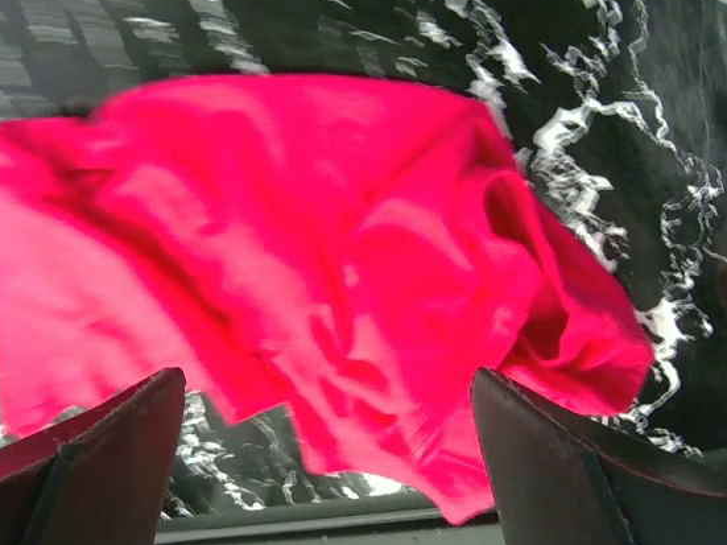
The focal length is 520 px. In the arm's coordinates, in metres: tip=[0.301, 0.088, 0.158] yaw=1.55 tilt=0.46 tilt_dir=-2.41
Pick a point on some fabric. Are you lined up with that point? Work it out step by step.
Fabric: at (325, 244)
Going straight down, the gripper lands at: (409, 232)
Offset right in the picture ≈ -0.048 m
Offset up in the picture ≈ -0.018 m
Picture right, in the arm's axes = (cos(yaw), sin(yaw)) = (cos(1.55), sin(1.55)) = (0.021, 1.000)
Picture up, in the arm's axes = (-sin(yaw), cos(yaw)) = (-1.000, 0.021)
Move = offset right × picture right + offset up × picture up = -0.048 × (0.021, 1.000) + (-0.018) × (-1.000, 0.021) = (0.017, -0.048) m
New position = tip + move = (0.301, 0.088) + (0.017, -0.048) = (0.318, 0.040) m
Length of the move = √(0.017² + (-0.048)²) = 0.051 m
Lined up (within 0.02 m)? 0.051 ≥ 0.02, so no
